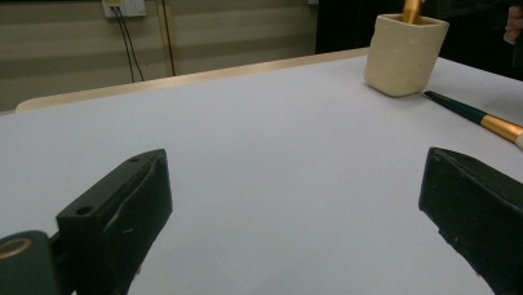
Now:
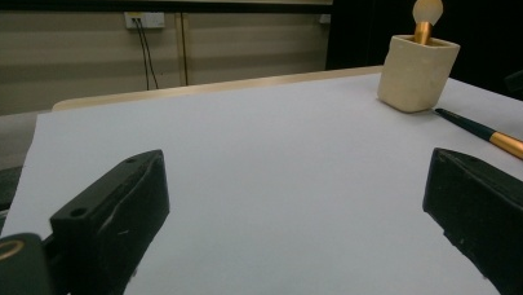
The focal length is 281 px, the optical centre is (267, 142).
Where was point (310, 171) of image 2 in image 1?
[291, 166]
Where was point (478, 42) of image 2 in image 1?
[469, 18]
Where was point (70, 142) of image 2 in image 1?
[32, 147]
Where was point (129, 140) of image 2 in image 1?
[97, 141]
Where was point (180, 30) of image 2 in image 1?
[162, 17]
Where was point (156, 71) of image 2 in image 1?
[141, 62]
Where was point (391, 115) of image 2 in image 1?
[379, 101]
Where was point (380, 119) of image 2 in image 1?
[367, 105]
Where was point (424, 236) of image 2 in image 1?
[411, 233]
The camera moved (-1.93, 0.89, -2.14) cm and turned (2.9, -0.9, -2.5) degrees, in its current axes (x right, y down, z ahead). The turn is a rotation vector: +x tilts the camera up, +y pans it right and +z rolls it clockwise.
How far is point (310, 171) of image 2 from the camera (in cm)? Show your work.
In image 1: (291, 166)
Lens distortion: small
Corrected for the turn = (291, 166) rotated by (-2.9, 0.9, 2.5) degrees = (294, 182)
Shift in x = 294 - 310 = -16 px
Pixels from centre = 294 - 267 = 27 px
Depth = (focal length * move right - pixels from centre * move ahead) / shift = (281 * (-1.93) - 27 * (-2.14)) / (-16) = (-542.33 - (-57.78)) / (-16) = -484.55 / (-16) = 30.3 cm
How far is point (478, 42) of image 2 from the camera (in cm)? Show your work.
In image 1: (469, 18)
Lens distortion: small
Corrected for the turn = (469, 18) rotated by (-2.9, 0.9, 2.5) degrees = (477, 42)
Shift in x = 477 - 478 = -1 px, too small to triangulate
Depth by eye ≈ 95.1 cm
